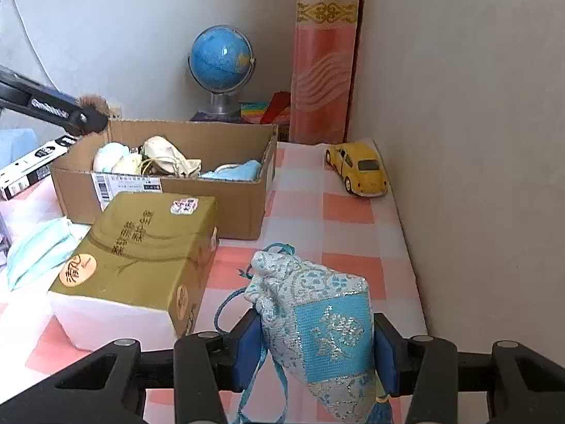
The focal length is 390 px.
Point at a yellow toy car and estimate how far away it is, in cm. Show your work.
Position in the image: (357, 164)
Edges: (343, 180), (377, 155)
Size in pixels = sqrt((377 - 343)^2 + (180 - 155)^2) = 42 px
Real size: about 5.1 cm
Distance from the camera = focal length * real size / size in pixels = 390 * 5.1 / 42 = 47.4 cm
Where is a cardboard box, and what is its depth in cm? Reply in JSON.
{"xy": [214, 143], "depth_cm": 43.8}
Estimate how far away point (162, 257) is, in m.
0.245
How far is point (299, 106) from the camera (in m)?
0.905
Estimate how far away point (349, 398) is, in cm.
11.8
